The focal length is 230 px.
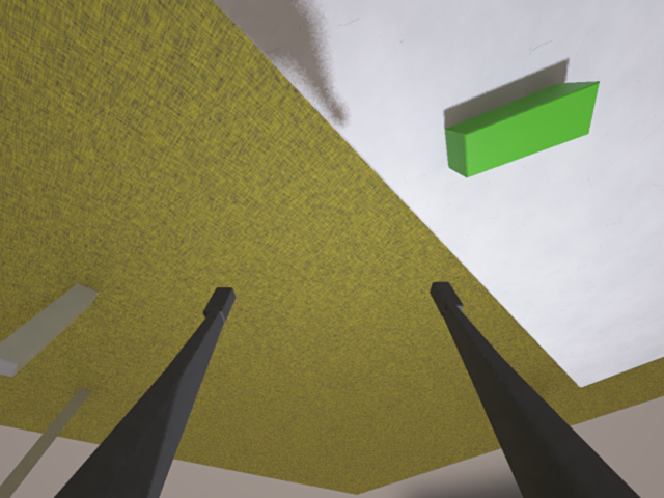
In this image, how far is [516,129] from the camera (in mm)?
191

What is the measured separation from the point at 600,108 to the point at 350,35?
0.243m

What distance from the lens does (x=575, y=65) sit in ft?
0.659

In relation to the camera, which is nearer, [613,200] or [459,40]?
[459,40]

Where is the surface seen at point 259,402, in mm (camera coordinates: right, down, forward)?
(-712, 1512, 2312)

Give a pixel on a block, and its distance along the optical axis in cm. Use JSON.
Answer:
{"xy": [521, 128], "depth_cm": 19.1}

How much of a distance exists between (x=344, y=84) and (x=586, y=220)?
33.0 centimetres

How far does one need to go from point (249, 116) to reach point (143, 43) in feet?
1.326

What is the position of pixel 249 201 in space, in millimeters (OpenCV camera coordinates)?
(-417, -238, 1182)

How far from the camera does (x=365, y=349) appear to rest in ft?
6.261

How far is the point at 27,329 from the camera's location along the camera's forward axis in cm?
115.4

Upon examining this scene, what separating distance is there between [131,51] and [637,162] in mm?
1367

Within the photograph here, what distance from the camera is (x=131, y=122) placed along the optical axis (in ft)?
3.192

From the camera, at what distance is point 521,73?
7.95 inches

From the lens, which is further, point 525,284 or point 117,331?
point 117,331

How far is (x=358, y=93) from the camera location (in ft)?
0.673

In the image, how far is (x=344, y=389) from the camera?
2.251 metres

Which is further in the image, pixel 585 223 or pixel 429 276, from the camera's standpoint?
pixel 429 276
